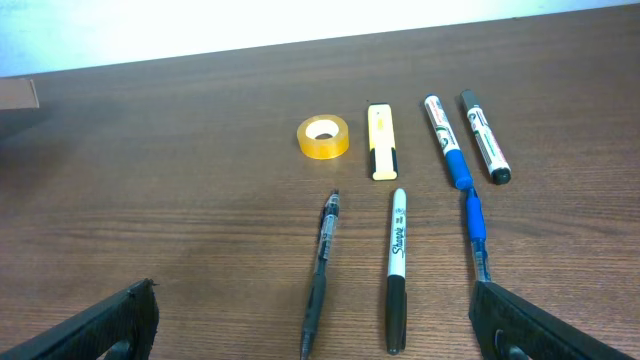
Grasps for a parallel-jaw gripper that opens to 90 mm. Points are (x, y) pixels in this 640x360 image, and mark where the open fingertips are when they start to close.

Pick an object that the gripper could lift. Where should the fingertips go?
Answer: [[460, 135], [496, 133]]

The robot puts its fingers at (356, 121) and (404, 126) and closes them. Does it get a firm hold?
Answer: Yes

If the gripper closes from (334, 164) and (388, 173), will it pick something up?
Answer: No

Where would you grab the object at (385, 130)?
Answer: [[359, 144], [404, 142]]

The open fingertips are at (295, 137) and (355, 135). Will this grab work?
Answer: Yes

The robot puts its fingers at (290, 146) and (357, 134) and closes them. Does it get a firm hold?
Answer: Yes

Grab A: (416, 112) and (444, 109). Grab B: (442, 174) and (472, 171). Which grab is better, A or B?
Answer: B

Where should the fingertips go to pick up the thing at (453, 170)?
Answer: [[435, 169], [476, 167]]

